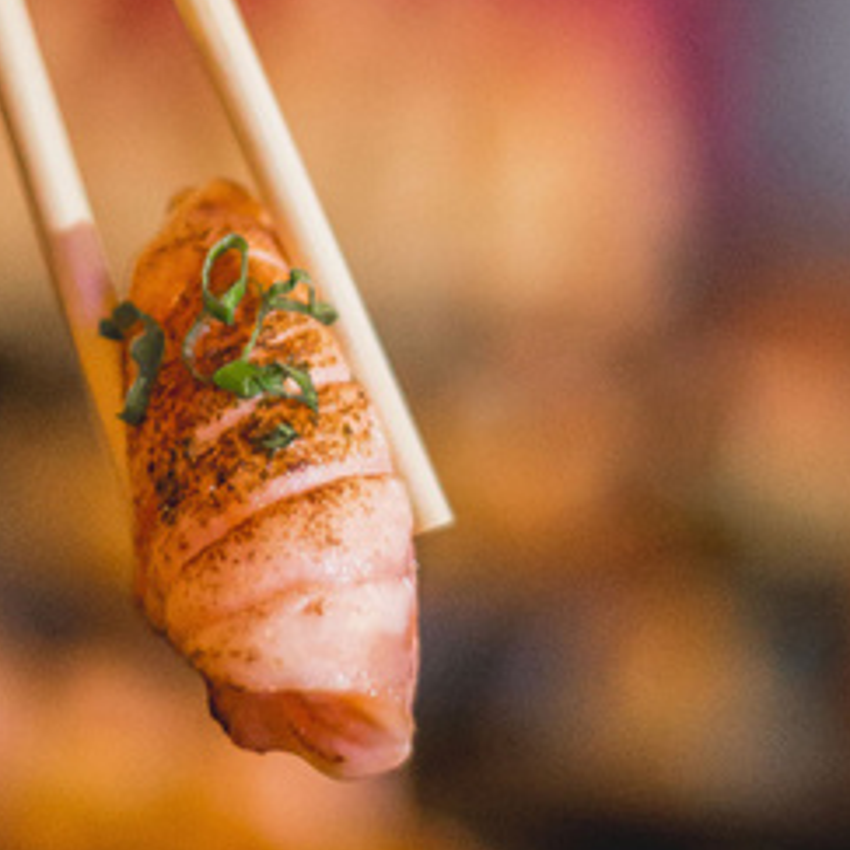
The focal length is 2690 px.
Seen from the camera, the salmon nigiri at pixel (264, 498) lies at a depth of 260 millimetres.
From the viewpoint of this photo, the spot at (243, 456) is 262 millimetres away.
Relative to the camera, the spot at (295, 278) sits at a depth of 273 millimetres.
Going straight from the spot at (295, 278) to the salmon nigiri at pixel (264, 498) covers 26 millimetres.
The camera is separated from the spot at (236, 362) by 265 millimetres.
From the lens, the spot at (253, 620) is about 259 millimetres away.
